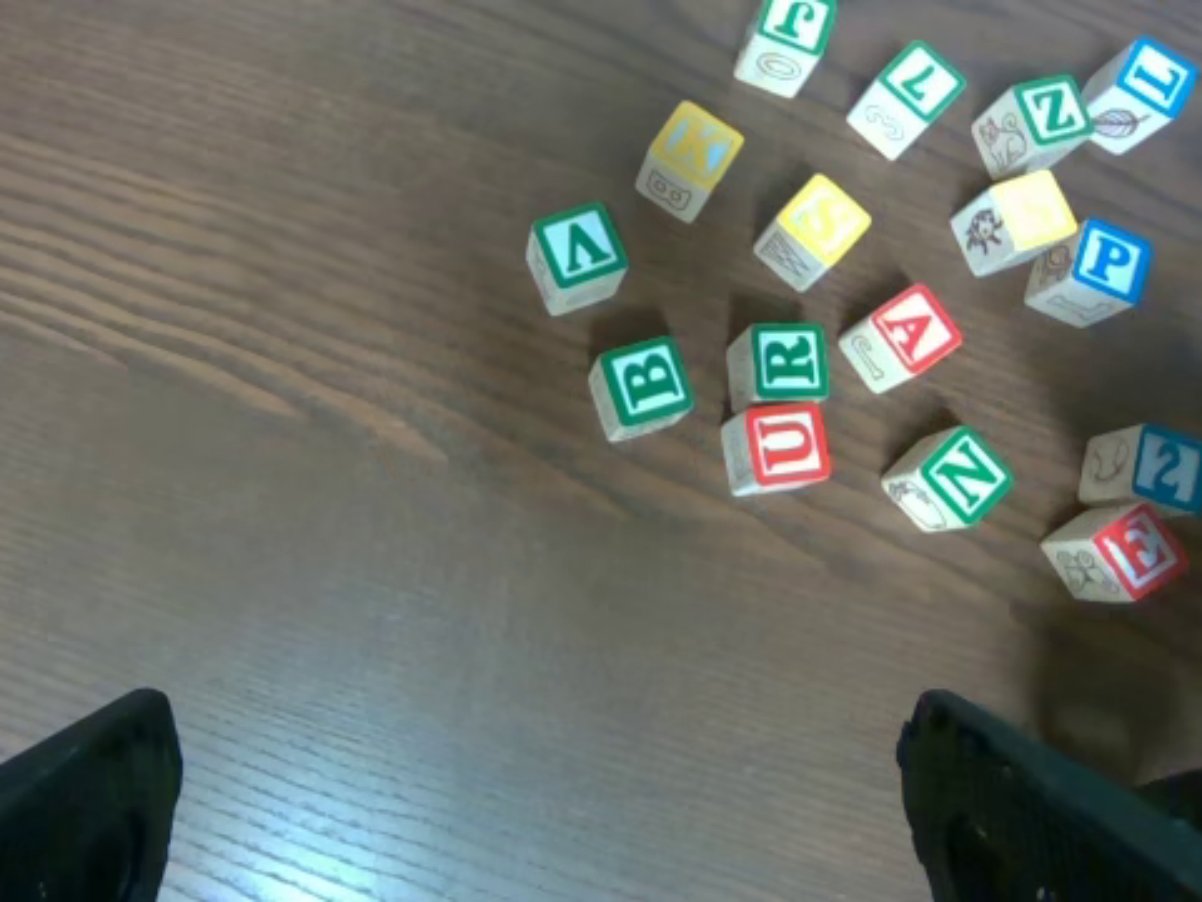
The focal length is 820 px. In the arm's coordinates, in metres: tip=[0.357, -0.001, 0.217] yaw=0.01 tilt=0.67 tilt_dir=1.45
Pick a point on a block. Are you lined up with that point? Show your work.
Block: pixel (920, 83)
Where the gripper would land if lowered vertically: (472, 657)
Error right in the picture ≈ 0.181 m
Error up in the picture ≈ 0.237 m
Picture right, in the arm's axes = (cos(yaw), sin(yaw)) = (cos(0.01), sin(0.01)) = (1.000, 0.010)
Picture up, in the arm's axes = (-sin(yaw), cos(yaw)) = (-0.010, 1.000)
Move = error right * picture right + error up * picture up = 0.181 * (1.000, 0.010) + 0.237 * (-0.010, 1.000) = (0.179, 0.239) m
Target = tip + move = (0.357, -0.001) + (0.179, 0.239) = (0.536, 0.238) m
Distance to move = sqrt(0.179^2 + 0.239^2) = 0.299 m
Lined up (within 0.02 m)? 0.299 >= 0.02, so no
